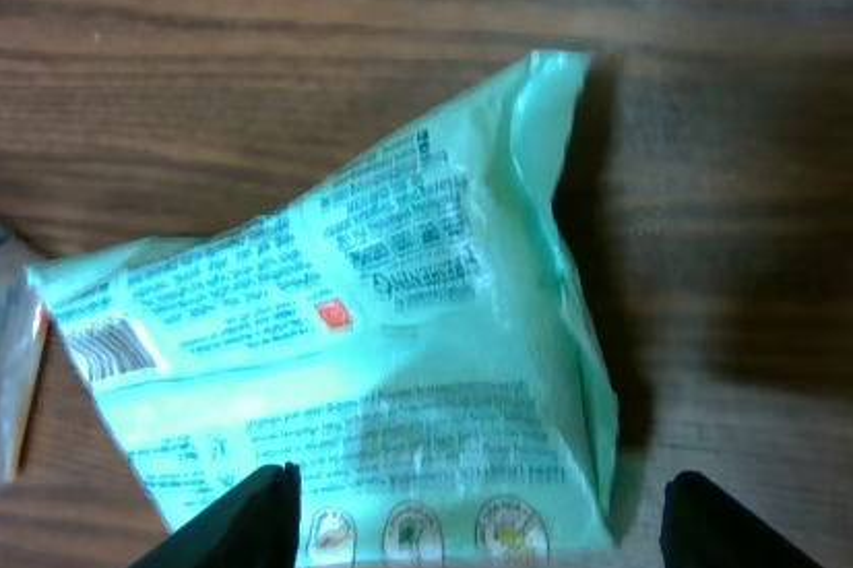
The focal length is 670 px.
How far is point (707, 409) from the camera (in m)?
0.115
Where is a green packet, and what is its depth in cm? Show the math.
Location: (356, 341)
Edge pixels: (317, 186), (476, 558)
Apparent span = sqrt((476 - 317)^2 + (558 - 186)^2) = 405 px
True span: about 7.1 cm
Distance = focal length * true span / apparent span = 670 * 7.1 / 405 = 11.7 cm
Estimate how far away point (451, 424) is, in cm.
11.3
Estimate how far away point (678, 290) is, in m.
0.111
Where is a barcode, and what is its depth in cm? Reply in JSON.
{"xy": [108, 352], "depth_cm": 13.1}
